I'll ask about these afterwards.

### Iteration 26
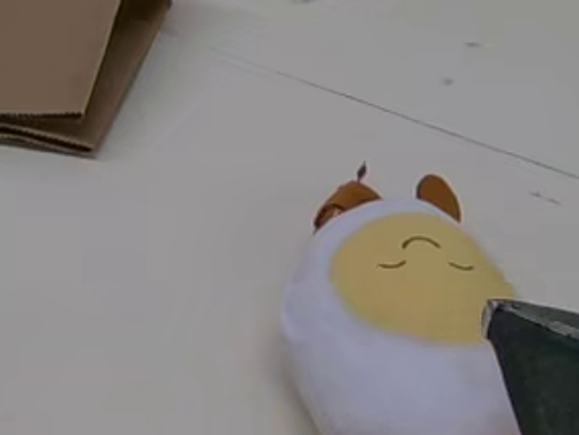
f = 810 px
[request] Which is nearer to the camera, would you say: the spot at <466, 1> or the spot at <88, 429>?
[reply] the spot at <88, 429>
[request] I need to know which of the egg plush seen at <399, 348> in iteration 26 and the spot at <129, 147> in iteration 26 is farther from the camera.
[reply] the spot at <129, 147> in iteration 26
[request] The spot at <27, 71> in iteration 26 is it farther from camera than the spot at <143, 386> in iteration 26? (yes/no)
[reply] yes

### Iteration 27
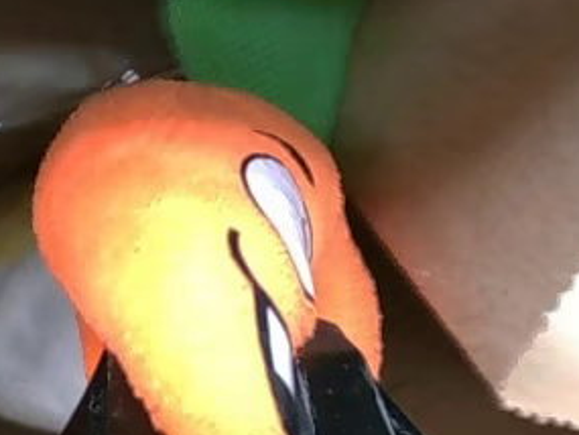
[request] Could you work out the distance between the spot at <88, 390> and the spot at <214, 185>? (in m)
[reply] 0.022 meters
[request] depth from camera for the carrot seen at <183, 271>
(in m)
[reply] 0.070 meters
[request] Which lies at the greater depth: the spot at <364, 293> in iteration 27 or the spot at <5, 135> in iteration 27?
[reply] the spot at <5, 135> in iteration 27
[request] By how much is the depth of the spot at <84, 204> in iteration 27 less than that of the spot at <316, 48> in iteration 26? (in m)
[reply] 0.331 meters
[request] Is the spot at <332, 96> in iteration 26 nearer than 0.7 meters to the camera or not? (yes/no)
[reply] yes
